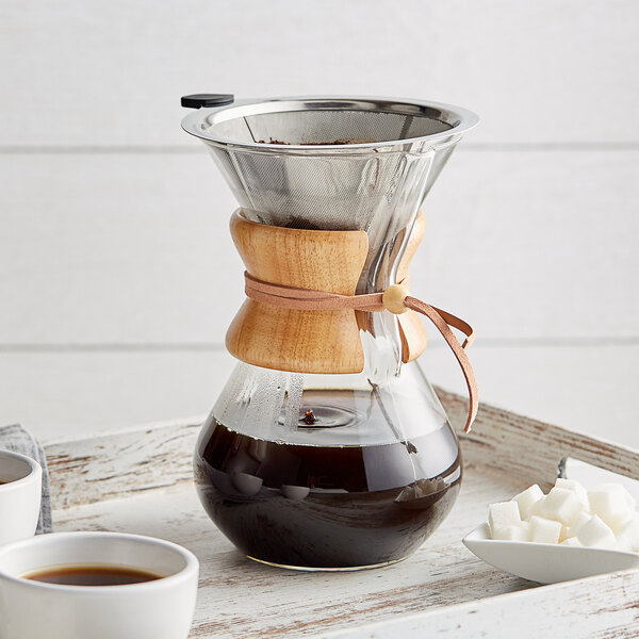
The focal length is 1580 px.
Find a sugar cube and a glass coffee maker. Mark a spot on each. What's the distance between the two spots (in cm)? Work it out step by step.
Sugar cube: at (610, 504), depth ≈ 70.6 cm
Glass coffee maker: at (329, 331), depth ≈ 69.4 cm
Offset across the image ≈ 14.8 cm
Depth offset = 70.6 - 69.4 = 1.2 cm
Total distance = √(offset across the image² + depth offset²) = √(14.8² + 1.2²) = 14.8 cm
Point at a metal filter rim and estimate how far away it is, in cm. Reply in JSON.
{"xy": [329, 102], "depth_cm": 76.3}
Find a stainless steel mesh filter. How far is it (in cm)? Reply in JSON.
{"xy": [330, 158], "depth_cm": 65.7}
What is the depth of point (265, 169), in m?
0.67
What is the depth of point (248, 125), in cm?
74.9
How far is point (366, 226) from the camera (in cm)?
68.7
